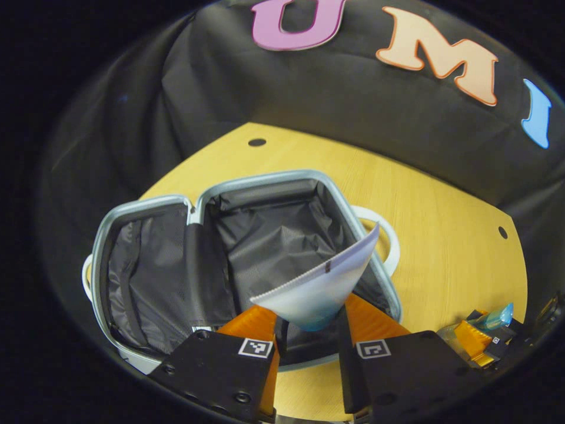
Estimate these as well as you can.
distance from camera to the pale tube at (322, 282):
0.08 meters
direct distance the pale tube at (322, 282)–the spot at (217, 131):
0.85 meters
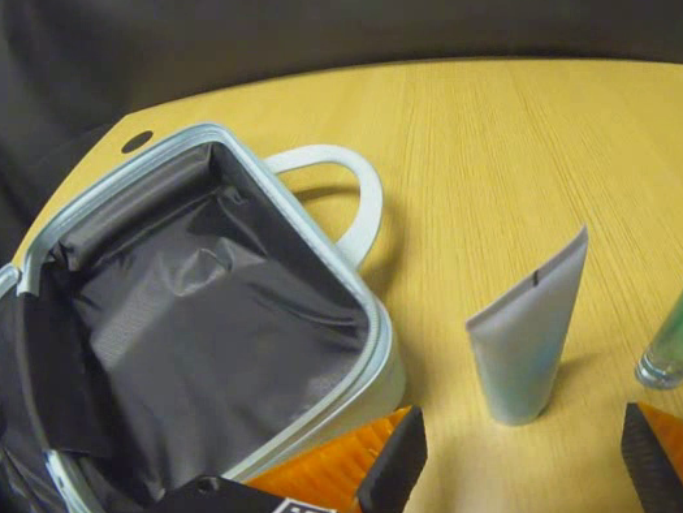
distance from camera to the spot at (651, 272):
0.22 meters
direct distance the silver-rimmed suitcase at (353, 284)–the spot at (411, 27):
0.48 meters
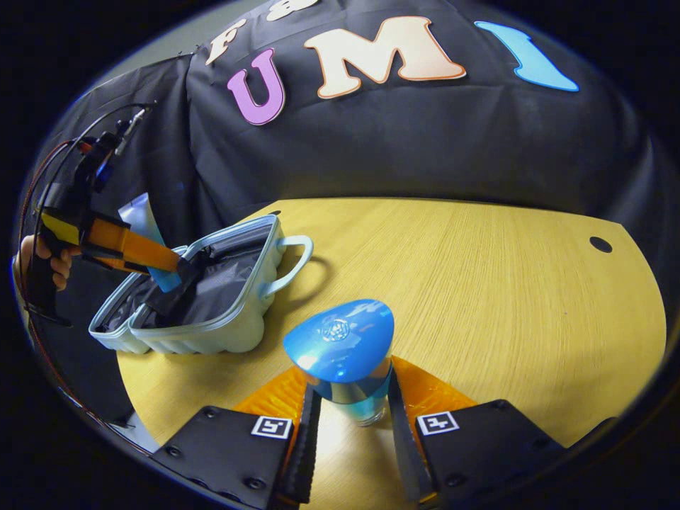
distance from camera to the spot at (212, 380):
0.21 meters
direct distance the blue-capped bottle at (341, 347)–the wooden table at (501, 297):
0.24 meters
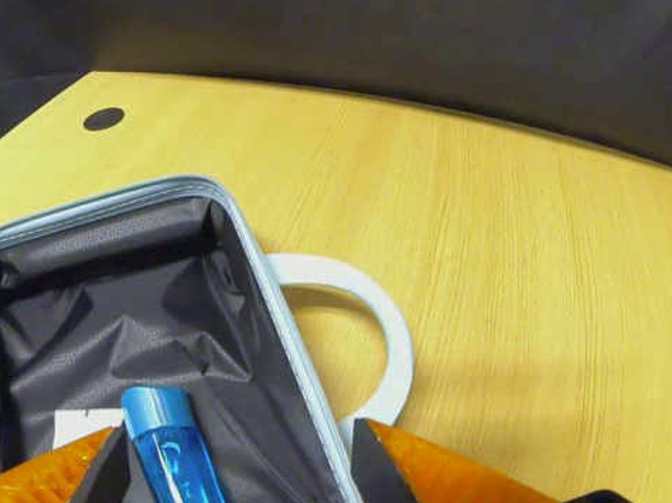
distance from camera to the spot at (191, 16):
0.46 meters
direct distance the wooden table at (575, 286)–the small white suitcase at (286, 331):
0.27 meters
